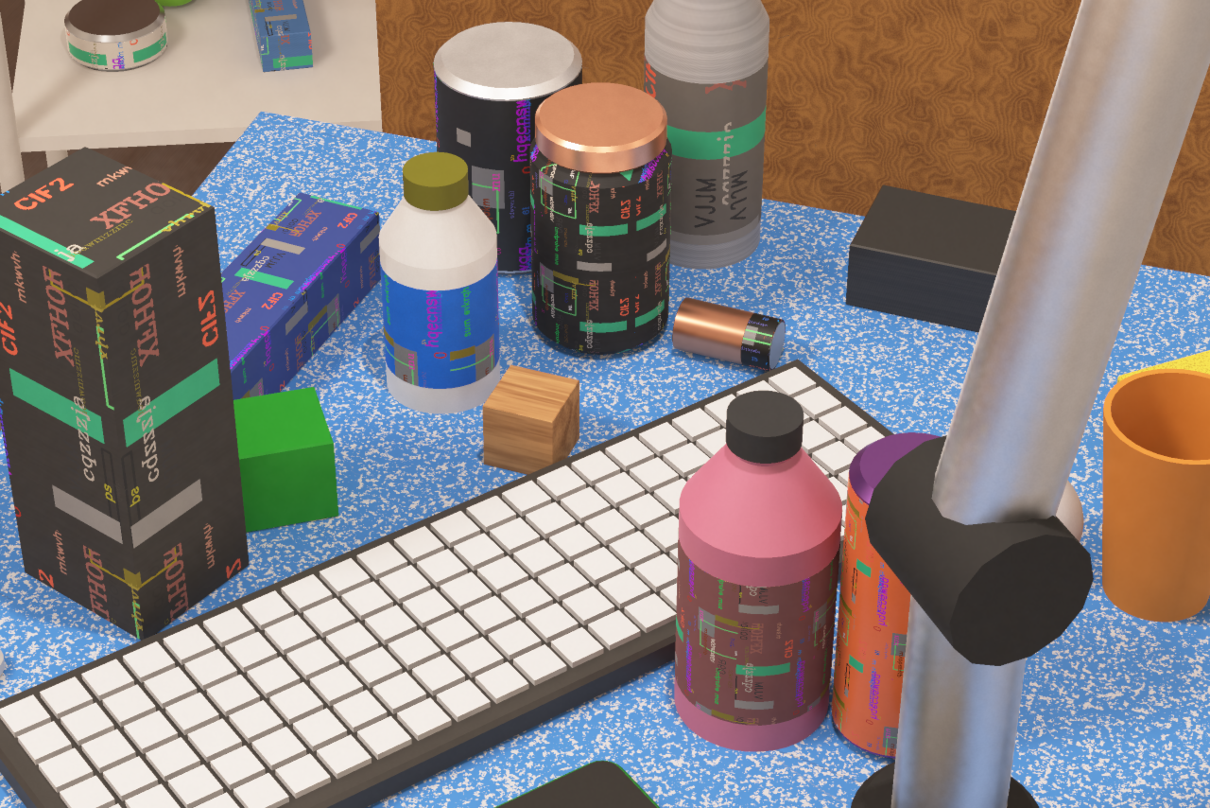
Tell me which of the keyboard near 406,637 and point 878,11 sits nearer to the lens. keyboard near 406,637
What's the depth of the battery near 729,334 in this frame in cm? 132.9
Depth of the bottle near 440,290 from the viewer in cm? 126.9
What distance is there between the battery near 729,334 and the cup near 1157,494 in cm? 26.1
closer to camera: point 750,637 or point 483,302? point 750,637
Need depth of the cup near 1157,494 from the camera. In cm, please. 114.5
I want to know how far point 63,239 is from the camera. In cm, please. 108.7
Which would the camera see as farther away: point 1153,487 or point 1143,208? point 1153,487
